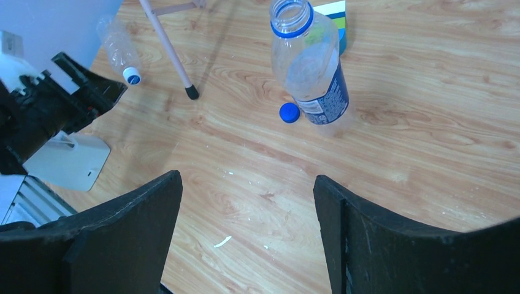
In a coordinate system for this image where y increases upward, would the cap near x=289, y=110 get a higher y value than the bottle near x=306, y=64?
no
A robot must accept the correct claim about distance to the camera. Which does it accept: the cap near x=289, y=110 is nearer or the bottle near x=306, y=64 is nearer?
the bottle is nearer
